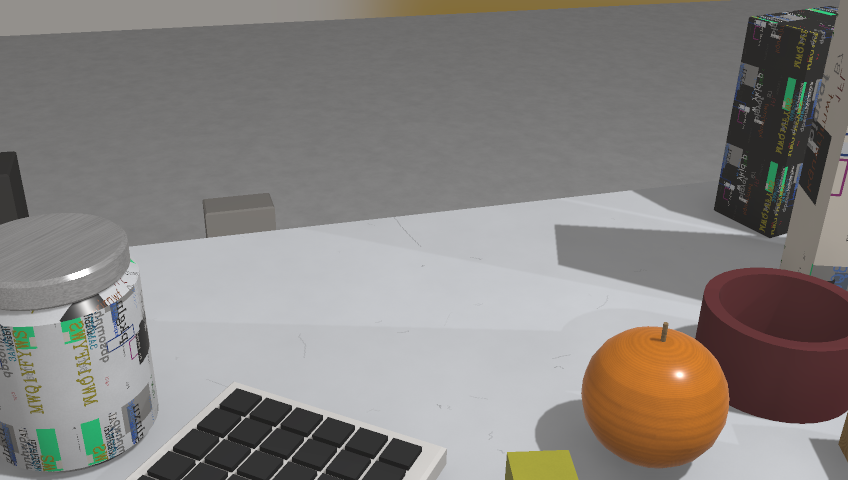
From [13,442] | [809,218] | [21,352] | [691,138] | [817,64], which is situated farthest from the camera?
[691,138]

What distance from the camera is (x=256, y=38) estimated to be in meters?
4.384

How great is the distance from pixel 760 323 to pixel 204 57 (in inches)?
149.97

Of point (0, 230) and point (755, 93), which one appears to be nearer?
point (0, 230)

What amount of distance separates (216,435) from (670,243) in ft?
1.283

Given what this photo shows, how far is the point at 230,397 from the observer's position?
473mm

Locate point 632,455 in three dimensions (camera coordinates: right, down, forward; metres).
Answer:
(0.102, 0.105, 0.432)

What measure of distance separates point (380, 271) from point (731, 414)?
0.259 m

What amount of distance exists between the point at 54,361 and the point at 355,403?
16.4 centimetres

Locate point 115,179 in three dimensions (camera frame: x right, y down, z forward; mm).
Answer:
(-969, -190, 2772)

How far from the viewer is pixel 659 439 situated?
0.421 m

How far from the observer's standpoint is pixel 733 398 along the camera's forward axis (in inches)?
19.65

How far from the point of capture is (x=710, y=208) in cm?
74.5

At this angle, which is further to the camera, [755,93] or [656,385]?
[755,93]

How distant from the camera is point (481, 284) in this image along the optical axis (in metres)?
0.622

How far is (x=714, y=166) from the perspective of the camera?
2.965 m

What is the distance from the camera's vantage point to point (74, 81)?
3.687 meters
